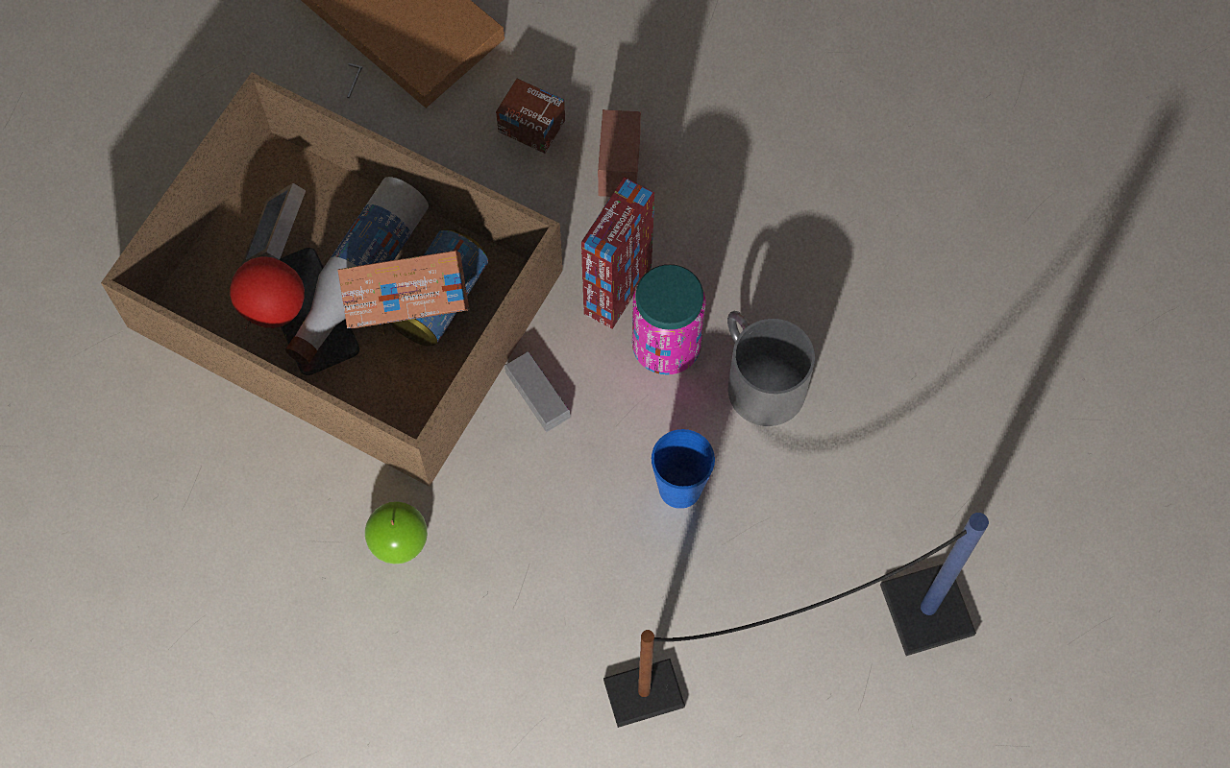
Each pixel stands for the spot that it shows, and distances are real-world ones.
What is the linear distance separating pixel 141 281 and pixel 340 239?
0.759 feet

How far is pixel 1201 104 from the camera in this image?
7.369ft

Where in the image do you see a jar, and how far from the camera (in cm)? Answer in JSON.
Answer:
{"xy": [668, 319], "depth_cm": 199.0}

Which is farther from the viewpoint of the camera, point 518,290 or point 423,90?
point 423,90

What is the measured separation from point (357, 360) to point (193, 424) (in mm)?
195

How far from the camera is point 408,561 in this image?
201.1 centimetres

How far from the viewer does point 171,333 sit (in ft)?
6.758

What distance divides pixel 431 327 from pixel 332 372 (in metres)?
0.131

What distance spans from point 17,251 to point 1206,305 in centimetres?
137.0

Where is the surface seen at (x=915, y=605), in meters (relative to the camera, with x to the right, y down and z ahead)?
(0.320, 0.236, 2.000)

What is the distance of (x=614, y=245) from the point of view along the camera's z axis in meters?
1.968

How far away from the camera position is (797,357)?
2.088m

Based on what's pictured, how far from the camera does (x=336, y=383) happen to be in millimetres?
2108

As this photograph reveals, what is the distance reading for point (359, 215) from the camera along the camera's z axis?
2.105 meters

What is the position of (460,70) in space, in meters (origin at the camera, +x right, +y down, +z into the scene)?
(-0.185, -0.376, 2.246)

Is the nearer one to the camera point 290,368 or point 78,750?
point 78,750

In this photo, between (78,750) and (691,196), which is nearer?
(78,750)

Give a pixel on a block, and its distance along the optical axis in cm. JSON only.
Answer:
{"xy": [537, 391], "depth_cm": 208.1}

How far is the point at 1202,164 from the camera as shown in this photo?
7.269ft
